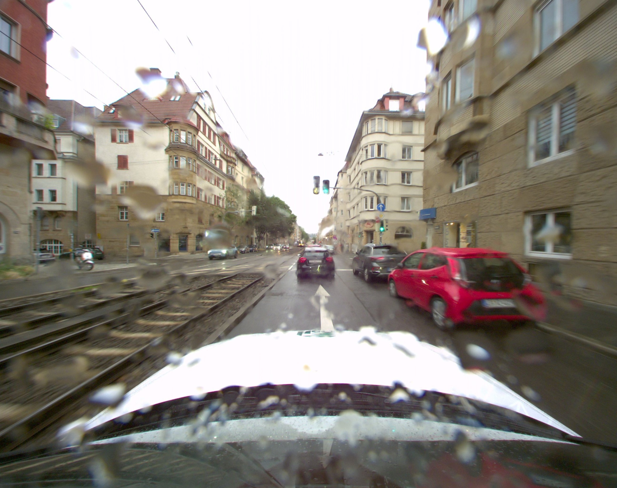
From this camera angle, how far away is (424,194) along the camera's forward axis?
14.1 m

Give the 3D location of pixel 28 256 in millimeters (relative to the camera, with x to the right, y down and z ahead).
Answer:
(-16151, 765, 13115)

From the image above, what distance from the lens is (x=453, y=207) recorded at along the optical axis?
36.8ft

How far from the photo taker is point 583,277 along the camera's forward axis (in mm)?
5764

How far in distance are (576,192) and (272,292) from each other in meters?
8.76

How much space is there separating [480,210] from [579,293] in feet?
14.2

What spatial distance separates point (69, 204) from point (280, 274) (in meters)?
34.7

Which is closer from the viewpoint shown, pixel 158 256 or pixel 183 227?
pixel 158 256

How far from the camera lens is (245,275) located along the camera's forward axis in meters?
11.6

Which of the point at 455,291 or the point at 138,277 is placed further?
the point at 138,277

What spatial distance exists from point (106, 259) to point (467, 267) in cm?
3378

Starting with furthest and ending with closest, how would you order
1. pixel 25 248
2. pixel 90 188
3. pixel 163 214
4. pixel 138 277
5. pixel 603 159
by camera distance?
pixel 90 188
pixel 163 214
pixel 25 248
pixel 138 277
pixel 603 159

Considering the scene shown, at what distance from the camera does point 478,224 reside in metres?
9.47

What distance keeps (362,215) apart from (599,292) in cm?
2484

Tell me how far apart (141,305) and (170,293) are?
56.5 inches

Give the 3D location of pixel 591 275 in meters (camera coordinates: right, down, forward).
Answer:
(6.74, 0.79, 5.58)

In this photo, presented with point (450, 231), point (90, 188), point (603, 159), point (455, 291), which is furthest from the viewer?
point (90, 188)

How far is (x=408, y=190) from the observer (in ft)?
95.4

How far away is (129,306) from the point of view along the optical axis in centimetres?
560

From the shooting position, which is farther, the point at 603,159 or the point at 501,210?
the point at 501,210

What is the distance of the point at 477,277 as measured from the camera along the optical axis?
3.92m

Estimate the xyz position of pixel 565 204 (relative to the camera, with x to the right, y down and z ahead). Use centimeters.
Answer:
(677, -101, 617)

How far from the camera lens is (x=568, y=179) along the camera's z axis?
6.11m
